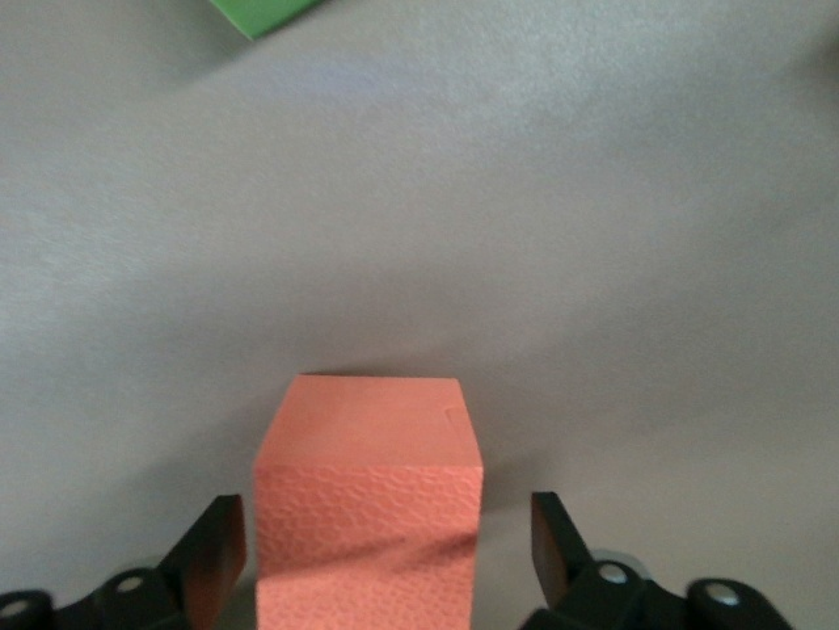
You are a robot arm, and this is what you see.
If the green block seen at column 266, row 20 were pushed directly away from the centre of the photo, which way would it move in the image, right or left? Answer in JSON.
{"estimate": "left"}

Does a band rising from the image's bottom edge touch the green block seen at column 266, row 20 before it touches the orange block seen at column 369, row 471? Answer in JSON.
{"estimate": "no"}

